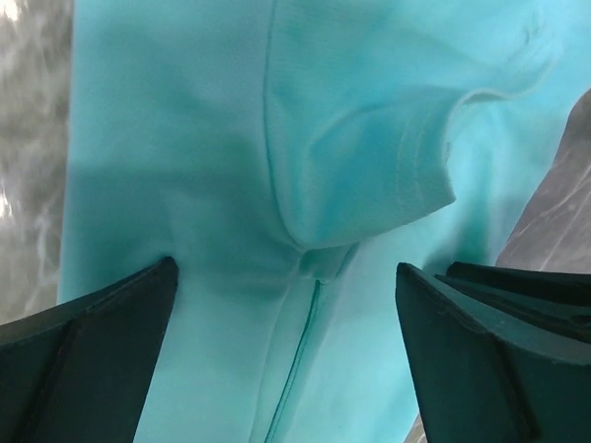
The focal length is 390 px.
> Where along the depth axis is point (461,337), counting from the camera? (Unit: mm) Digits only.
87
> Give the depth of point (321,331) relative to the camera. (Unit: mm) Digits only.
192
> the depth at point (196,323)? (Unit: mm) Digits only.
161
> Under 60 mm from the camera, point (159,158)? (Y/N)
N.
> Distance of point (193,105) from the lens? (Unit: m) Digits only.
0.13
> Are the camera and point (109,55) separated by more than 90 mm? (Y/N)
Y.
